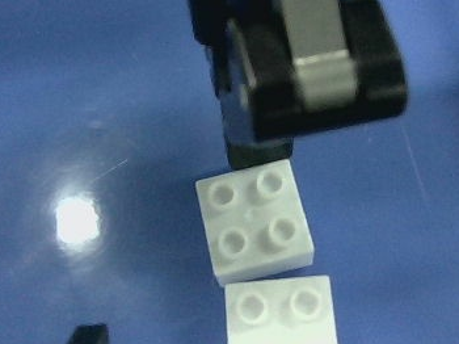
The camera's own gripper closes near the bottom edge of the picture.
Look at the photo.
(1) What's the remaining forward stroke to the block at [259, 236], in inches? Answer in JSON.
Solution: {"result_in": 1.3}
